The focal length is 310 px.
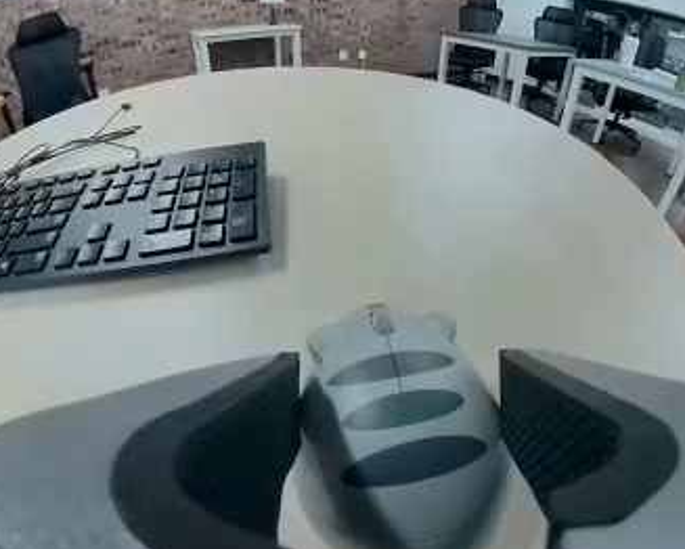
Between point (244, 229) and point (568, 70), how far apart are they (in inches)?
132.77

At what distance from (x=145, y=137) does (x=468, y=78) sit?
3.613 metres

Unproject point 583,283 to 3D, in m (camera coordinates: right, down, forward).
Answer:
(0.153, 0.013, 0.170)

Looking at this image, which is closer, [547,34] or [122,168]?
[122,168]

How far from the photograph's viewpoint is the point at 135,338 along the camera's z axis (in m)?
0.160

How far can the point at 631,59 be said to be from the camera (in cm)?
97.2

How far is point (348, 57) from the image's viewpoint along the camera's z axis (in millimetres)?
2867

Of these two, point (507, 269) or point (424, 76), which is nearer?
point (507, 269)

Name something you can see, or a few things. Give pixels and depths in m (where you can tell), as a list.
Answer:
- keyboard (74, 223)
- grey mouse (394, 432): 0.071 m

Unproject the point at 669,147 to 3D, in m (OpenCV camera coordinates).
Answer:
(3.270, -1.101, 1.963)

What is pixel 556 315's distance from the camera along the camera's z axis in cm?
15.7

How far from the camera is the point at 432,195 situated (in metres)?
0.244

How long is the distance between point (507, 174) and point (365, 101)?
27.8cm

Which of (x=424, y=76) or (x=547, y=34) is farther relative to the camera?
(x=424, y=76)

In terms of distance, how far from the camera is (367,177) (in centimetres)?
26.7

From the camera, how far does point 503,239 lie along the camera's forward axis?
20.3 cm

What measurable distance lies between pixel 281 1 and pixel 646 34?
3667mm

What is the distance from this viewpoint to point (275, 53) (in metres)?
2.479
